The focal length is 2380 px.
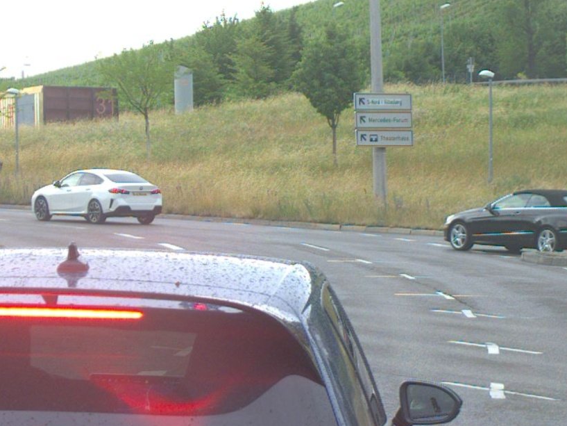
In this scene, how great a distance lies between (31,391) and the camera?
5.82 meters

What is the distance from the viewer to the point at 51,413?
4.97m

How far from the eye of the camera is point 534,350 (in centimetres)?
2540

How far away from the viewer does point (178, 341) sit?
17.0ft

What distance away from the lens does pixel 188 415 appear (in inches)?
191

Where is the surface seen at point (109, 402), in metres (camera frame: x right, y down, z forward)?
(-0.37, 0.40, 5.05)

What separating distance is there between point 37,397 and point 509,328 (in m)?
24.0

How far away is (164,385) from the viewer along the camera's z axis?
5.13 metres

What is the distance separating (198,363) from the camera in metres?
5.01

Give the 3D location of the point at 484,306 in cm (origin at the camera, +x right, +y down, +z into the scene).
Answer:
(275, 127, 3273)

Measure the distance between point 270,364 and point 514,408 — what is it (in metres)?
14.4

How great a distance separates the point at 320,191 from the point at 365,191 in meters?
1.88

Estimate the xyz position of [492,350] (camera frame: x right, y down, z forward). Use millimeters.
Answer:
(2230, 1458, 25519)

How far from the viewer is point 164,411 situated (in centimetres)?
503

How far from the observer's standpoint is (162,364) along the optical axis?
5071mm

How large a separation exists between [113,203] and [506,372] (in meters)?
41.4
